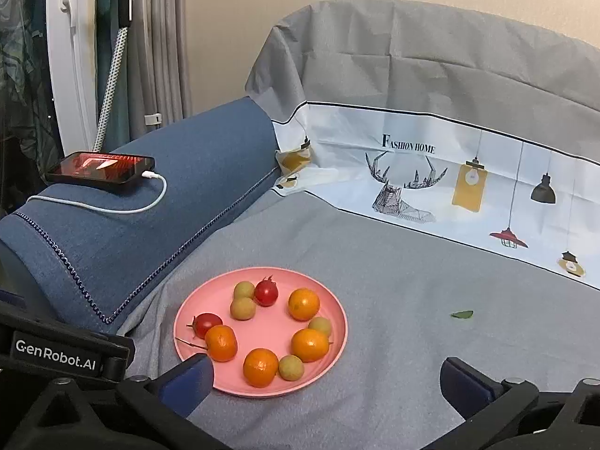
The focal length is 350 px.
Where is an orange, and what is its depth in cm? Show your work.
Pixel: (261, 362)
Opposite edges: (245, 359), (275, 375)
Size in the image = sqrt((275 - 245)^2 + (375 - 359)^2) = 34 px
Actual size ≈ 3.3 cm
Depth = focal length * actual size / size in the image = 350 * 3.3 / 34 = 34.0 cm
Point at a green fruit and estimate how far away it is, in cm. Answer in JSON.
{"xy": [290, 366], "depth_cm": 34.7}
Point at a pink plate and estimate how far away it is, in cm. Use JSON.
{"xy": [272, 328], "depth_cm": 40.7}
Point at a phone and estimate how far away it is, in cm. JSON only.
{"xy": [108, 172], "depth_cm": 36.1}
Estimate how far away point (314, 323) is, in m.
0.40
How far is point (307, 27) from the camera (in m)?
0.65
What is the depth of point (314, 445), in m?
0.30
